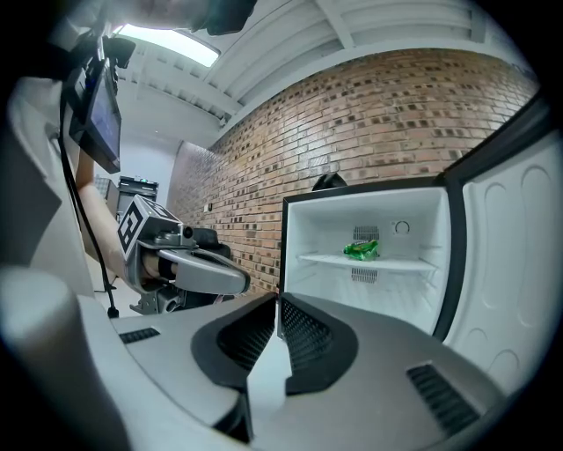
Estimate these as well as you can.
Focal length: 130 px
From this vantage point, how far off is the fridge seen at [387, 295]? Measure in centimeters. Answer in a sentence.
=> The camera is separated from the fridge seen at [387, 295] by 33.3 cm.
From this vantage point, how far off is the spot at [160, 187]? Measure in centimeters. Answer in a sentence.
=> The camera is separated from the spot at [160, 187] by 388.3 cm.
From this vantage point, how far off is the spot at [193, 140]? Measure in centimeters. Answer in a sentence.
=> The camera is separated from the spot at [193, 140] by 165.7 cm.
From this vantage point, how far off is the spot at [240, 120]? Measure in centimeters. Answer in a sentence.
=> The camera is separated from the spot at [240, 120] by 129.3 cm.
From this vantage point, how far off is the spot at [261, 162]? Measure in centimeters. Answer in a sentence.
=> The camera is separated from the spot at [261, 162] by 98.3 cm.
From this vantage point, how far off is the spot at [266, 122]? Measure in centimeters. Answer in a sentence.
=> The camera is separated from the spot at [266, 122] by 99.8 cm.
